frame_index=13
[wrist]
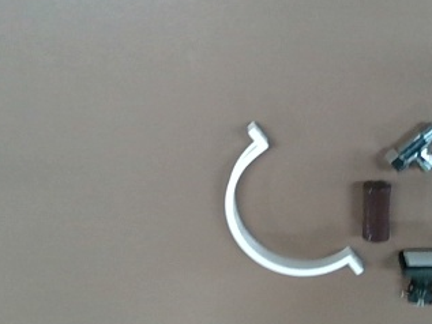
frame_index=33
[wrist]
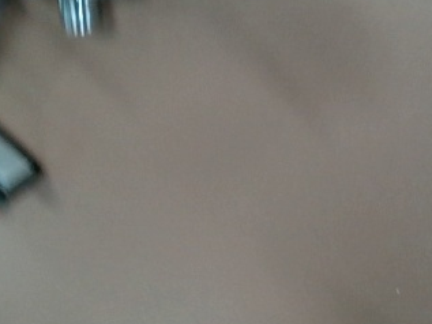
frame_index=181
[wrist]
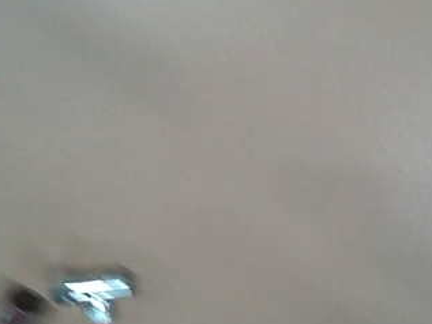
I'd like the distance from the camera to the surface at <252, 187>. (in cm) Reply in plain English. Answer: The surface at <252, 187> lies at roughly 40.3 cm from the camera.
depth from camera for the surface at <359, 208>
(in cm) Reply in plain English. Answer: From the viewpoint of this photo, the surface at <359, 208> is 39.6 cm away.
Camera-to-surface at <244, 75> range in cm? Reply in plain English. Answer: The distance between the lens and the surface at <244, 75> is 38.8 cm.
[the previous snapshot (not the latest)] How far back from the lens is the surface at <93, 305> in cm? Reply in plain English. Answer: Looking through the camera, the surface at <93, 305> is about 37.2 cm away.
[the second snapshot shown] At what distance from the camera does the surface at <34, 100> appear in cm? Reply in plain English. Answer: In camera coordinates, the surface at <34, 100> has a depth of 31.3 cm.
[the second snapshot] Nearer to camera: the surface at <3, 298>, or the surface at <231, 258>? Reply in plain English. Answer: Between the surface at <3, 298> and the surface at <231, 258>, the one more in the foreground is the surface at <231, 258>.
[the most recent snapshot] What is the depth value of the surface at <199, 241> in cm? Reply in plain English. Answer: The surface at <199, 241> has a depth from the camera of 41.6 cm.
